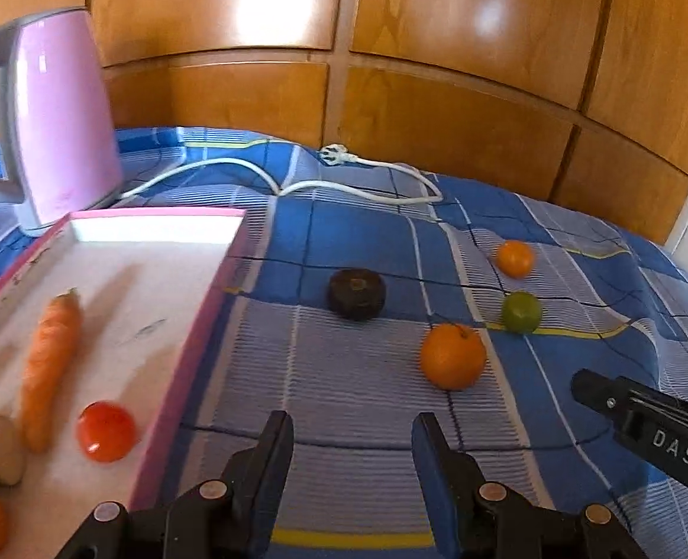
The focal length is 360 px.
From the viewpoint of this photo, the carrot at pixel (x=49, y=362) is 6 in away.
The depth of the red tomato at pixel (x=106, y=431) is 5 in.
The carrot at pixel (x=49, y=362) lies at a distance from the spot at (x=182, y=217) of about 6 in.
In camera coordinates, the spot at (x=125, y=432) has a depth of 5 in.
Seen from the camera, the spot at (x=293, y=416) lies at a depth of 7 in.
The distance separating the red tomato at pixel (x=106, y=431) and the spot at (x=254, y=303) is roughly 5 in.
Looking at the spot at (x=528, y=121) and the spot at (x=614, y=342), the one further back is the spot at (x=528, y=121).
